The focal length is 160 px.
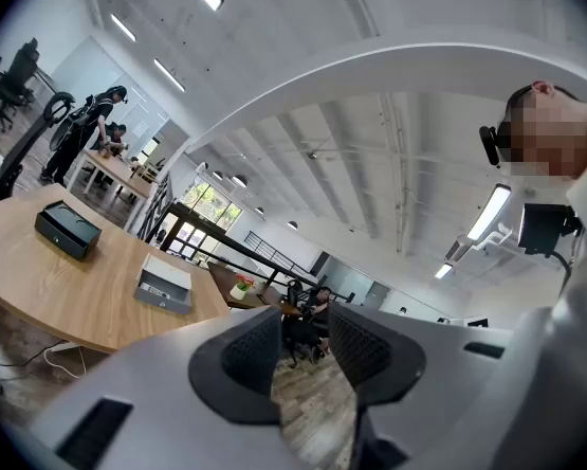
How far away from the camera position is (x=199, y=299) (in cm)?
78.8

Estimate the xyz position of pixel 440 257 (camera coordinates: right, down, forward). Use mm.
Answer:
(4210, 737, 3565)

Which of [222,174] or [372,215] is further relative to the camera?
[222,174]

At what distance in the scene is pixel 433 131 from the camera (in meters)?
1.468

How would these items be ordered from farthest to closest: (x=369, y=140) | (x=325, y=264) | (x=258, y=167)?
1. (x=325, y=264)
2. (x=258, y=167)
3. (x=369, y=140)

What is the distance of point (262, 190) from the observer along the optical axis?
23.137 feet

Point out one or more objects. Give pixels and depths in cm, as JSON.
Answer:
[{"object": "grey box", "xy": [162, 285], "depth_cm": 60.2}]

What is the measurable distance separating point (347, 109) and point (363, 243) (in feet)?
15.529

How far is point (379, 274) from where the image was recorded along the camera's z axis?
5143 mm

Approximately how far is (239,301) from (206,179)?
21.942ft

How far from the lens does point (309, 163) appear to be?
13.519ft

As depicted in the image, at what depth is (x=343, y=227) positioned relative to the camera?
631.2cm

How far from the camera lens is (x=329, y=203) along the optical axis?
18.179ft

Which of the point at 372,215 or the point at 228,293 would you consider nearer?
the point at 228,293

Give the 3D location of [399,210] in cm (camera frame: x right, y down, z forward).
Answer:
(237.1, -53.4, 312.9)

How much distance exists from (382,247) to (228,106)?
22.081 feet

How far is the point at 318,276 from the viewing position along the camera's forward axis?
662.8 centimetres

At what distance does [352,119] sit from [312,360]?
4036mm
